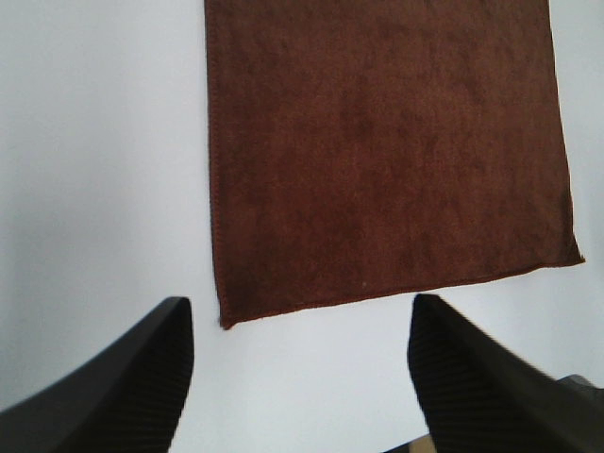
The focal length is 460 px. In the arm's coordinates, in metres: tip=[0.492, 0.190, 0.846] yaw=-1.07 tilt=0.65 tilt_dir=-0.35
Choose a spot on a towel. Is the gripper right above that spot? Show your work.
Towel: at (377, 141)
Where the gripper would land: (171, 280)
Gap right in the picture ≈ 0.133 m
Gap up in the picture ≈ 0.083 m
Picture right, in the arm's axes = (cos(yaw), sin(yaw)) = (cos(-1.07), sin(-1.07)) = (0.480, -0.877)
Picture up, in the arm's axes = (-sin(yaw), cos(yaw)) = (0.877, 0.480)
Move = gap right × picture right + gap up × picture up = 0.133 × (0.480, -0.877) + 0.083 × (0.877, 0.480) = (0.137, -0.077) m
Target = tip + move = (0.492, 0.190) + (0.137, -0.077) = (0.629, 0.113) m
Length of the move = √(0.137² + (-0.077)²) = 0.157 m
Lined up (within 0.02 m)? 0.157 ≥ 0.02, so no
